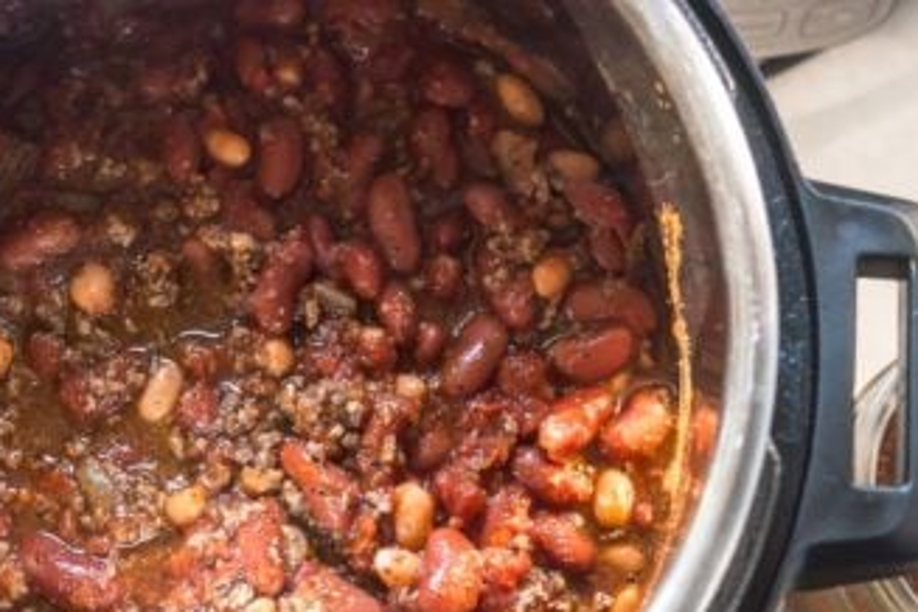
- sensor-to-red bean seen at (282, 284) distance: 63.3 cm
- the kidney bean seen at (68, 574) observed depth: 61.8 cm
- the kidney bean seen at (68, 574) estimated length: 2.4 cm
